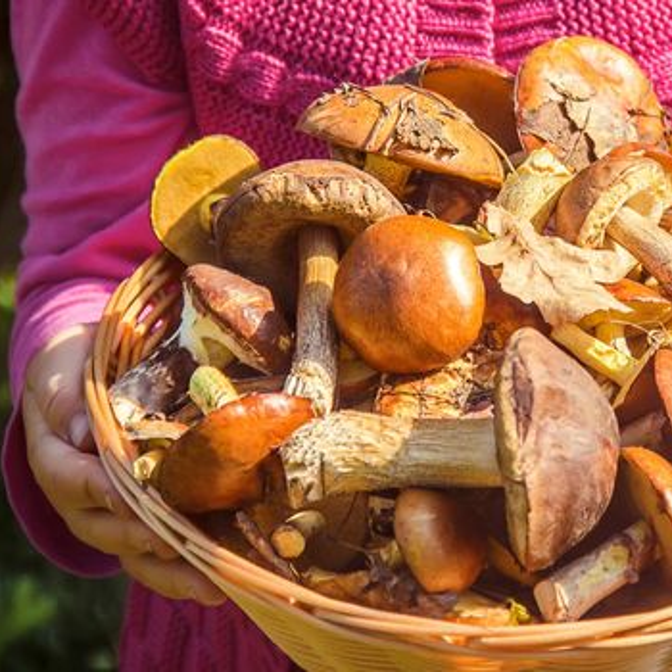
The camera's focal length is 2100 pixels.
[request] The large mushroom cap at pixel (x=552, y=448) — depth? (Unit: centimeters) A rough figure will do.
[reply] 81 centimeters
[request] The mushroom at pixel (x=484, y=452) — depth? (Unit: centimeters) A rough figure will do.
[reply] 87 centimeters
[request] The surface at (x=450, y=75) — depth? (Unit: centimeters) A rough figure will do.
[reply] 99 centimeters
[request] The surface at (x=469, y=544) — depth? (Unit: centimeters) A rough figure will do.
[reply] 84 centimeters
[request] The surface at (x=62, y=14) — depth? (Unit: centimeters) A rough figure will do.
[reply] 111 centimeters
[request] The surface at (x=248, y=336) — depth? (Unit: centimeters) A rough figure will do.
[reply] 93 centimeters
